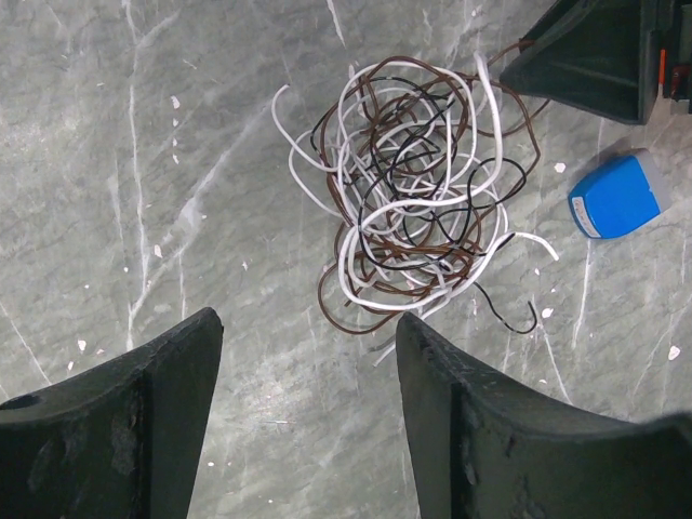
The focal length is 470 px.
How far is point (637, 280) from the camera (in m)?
0.317
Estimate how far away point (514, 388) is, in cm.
8.6
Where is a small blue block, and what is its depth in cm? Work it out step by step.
Pixel: (619, 197)
Opposite edges: (574, 219), (659, 176)
Apparent size = sqrt((659 - 574)^2 + (219 - 176)^2) = 95 px
Physical size ≈ 5.6 cm
Distance = focal length * physical size / apparent size = 470 * 5.6 / 95 = 27.7 cm
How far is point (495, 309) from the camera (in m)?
0.301
